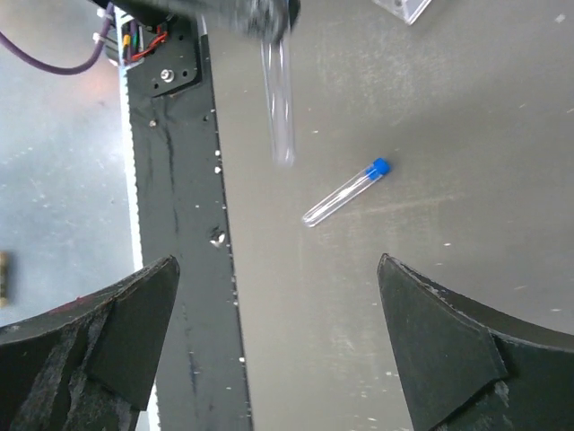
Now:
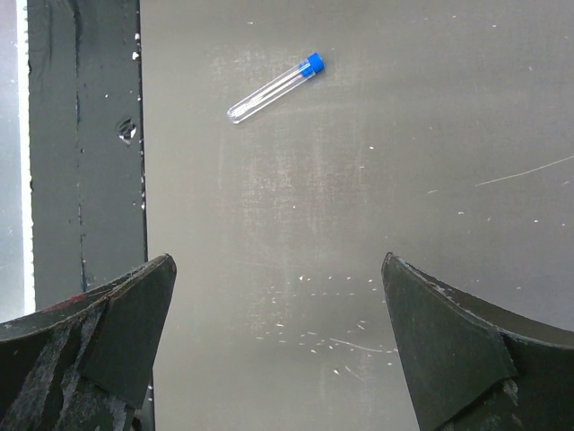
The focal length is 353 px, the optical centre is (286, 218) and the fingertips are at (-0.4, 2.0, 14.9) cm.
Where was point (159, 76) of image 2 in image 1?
[240, 187]
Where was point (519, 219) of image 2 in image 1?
out of view
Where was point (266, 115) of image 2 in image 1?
[339, 217]
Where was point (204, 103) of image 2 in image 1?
[281, 209]
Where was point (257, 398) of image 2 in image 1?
out of view
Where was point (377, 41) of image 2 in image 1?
[441, 139]
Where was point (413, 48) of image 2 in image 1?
[481, 142]
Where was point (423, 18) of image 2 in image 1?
[488, 111]
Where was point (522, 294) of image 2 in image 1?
out of view
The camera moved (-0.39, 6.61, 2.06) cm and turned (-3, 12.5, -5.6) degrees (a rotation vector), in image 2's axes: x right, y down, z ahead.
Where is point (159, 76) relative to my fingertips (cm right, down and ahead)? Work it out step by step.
Same point in image 1: (240, 187)
Lens distortion: small
With the camera's turn undone = (240, 187) rotated by (3, -12.5, 5.6) degrees = (162, 157)
Shift in y = 157 - 76 = 81 px
Pixels from centre = 157 - 218 = -61 px
Depth = (focal length * move down - pixels from centre * move ahead) / shift = (353 * 6.61 - (-61) * 2.06) / 81 = (2333.33 - (-125.66)) / 81 = 2458.99 / 81 = 30.4 cm
Right of the camera ≈ -11.1 cm
Down from the camera ≈ -12.3 cm
From the fingertips = (right, down, depth) - fingertips = (-11.1, -12.3, 30.4) - (-0.4, 2.0, 14.9) = (-10.7, -14.3, 15.5) cm
Between the fingers? no
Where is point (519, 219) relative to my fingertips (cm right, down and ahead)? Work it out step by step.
Same point in image 1: out of view, so can't triangulate
Depth ≈ 23.8 cm
Right of the camera ≈ 15.9 cm
Down from the camera ≈ 0.1 cm
From the fingertips = (right, down, depth) - fingertips = (15.9, 0.1, 23.8) - (-0.4, 2.0, 14.9) = (16.3, -1.9, 8.9) cm
Between the fingers? no
